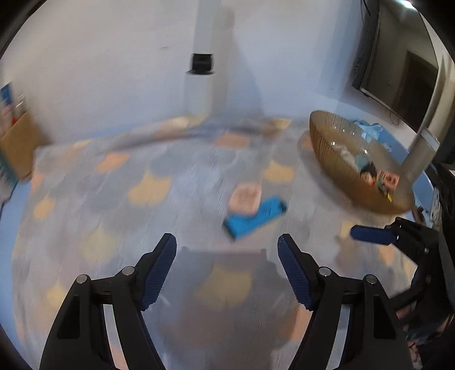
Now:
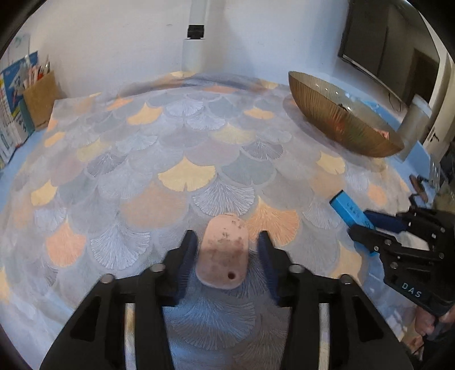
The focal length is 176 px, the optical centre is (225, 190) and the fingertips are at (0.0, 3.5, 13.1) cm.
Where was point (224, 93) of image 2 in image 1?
[238, 148]
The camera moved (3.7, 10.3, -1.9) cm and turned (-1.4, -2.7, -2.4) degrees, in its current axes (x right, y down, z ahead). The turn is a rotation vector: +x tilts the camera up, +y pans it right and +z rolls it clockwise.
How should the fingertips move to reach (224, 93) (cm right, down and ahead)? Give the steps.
In image 1: (238, 148)
Lens distortion: too large to triangulate
Estimated depth ≈ 27.6 cm
Right of the camera ≈ -0.2 cm
Down from the camera ≈ -17.2 cm
Offset = (right, down, depth) − fingertips = (-0.2, -17.2, 27.6) − (0.0, 3.5, 13.1) = (-0.2, -20.7, 14.5) cm
Would closing now pinch that exact spot? no
